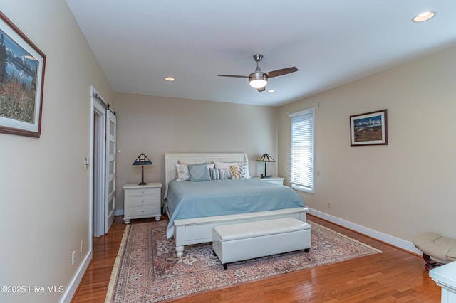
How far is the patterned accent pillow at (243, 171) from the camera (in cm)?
509.2
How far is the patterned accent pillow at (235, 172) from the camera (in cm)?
490.6
